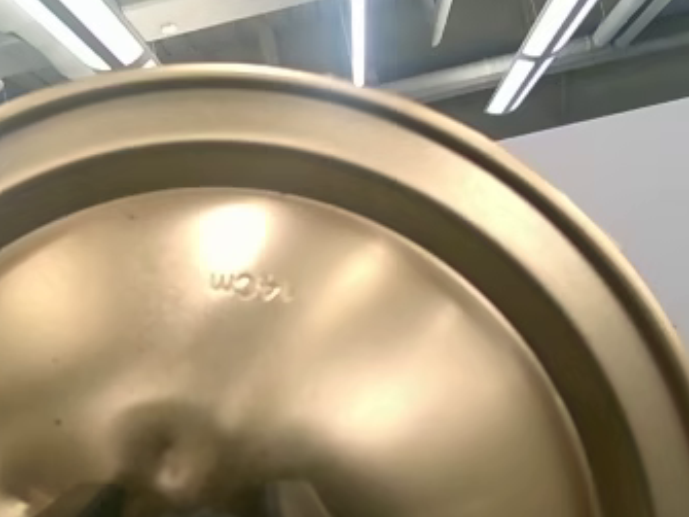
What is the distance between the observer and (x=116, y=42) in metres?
3.137

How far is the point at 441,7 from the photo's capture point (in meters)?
4.478

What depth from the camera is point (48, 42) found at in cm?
348.7

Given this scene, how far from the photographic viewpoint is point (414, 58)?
16.457 feet

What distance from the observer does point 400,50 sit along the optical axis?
5.017 metres

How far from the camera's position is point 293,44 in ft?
16.034

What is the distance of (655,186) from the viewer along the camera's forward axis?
47.7 cm
